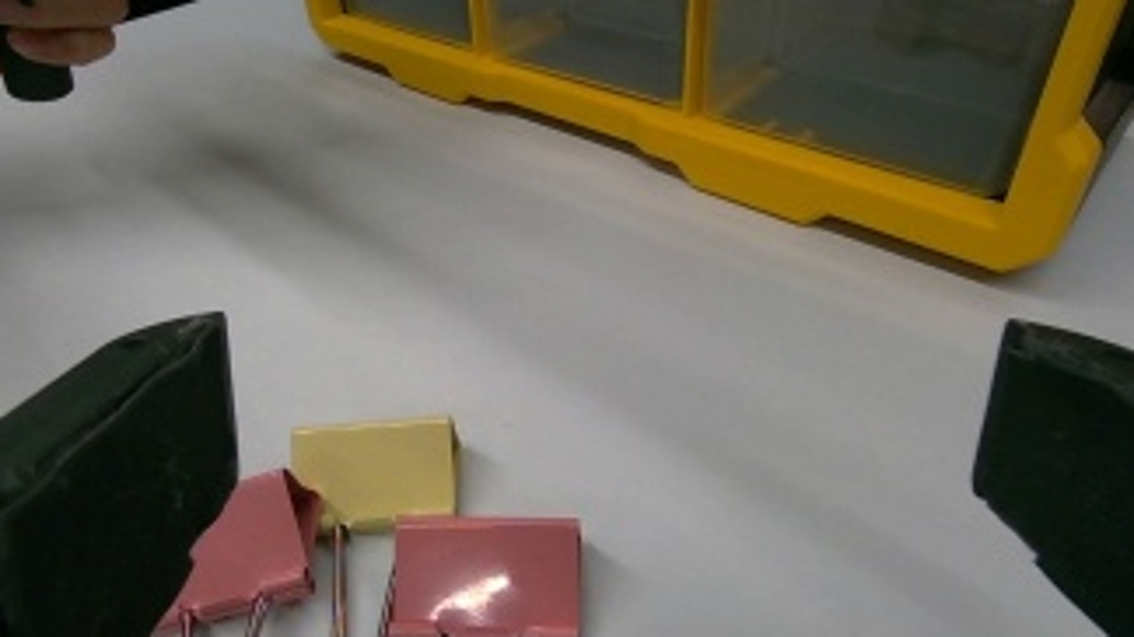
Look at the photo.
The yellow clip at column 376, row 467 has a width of 2.6 centimetres.
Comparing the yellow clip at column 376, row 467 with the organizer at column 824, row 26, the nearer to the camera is the yellow clip.
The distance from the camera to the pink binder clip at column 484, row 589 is 16.7 centimetres.
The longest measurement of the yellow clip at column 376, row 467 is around 3.9 centimetres.
